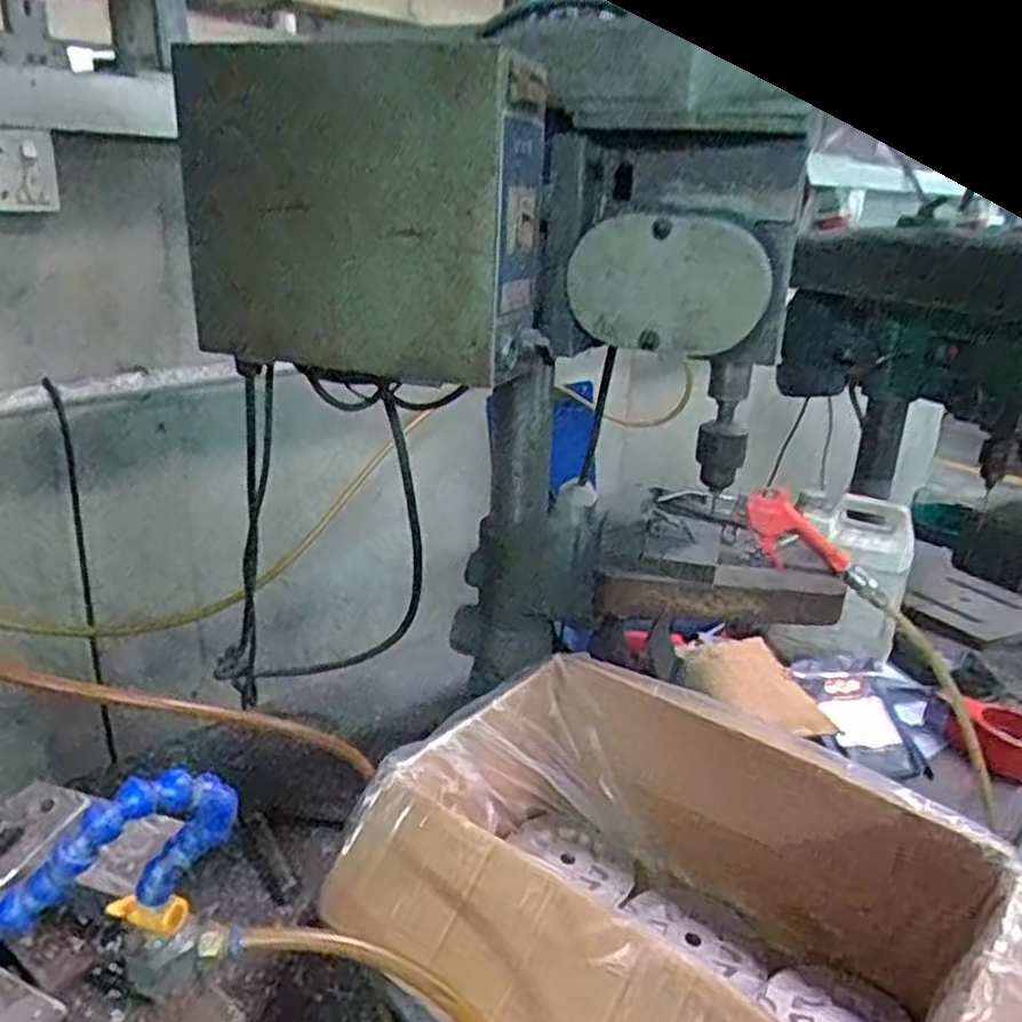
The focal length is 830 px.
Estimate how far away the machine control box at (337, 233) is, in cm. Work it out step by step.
Edges: (185, 210), (542, 210)
Actual size: about 31.9 cm
Size in pixels = 542 - 185 = 357 px
Distance from the camera = focal length * actual size / size in pixels = 830 * 31.9 / 357 = 74.2 cm
